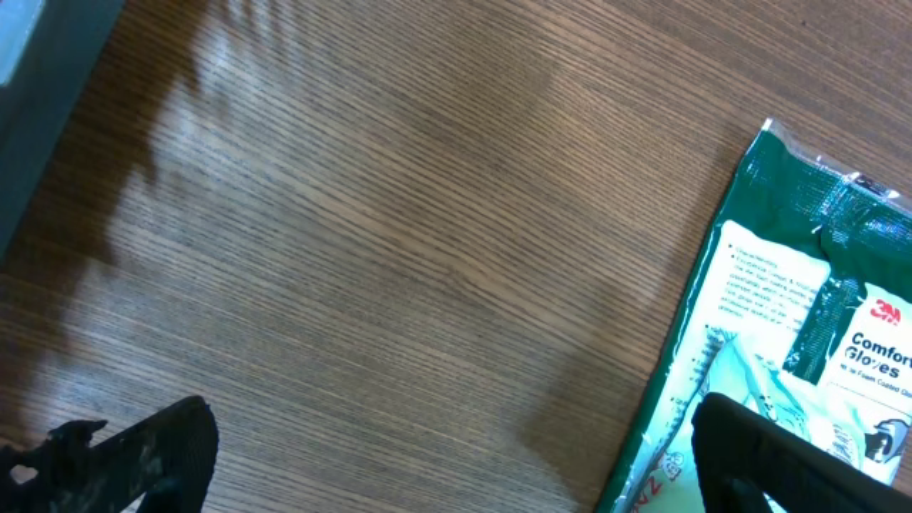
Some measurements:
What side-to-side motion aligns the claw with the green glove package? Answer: 148 mm to the right
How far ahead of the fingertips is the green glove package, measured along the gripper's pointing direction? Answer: about 96 mm
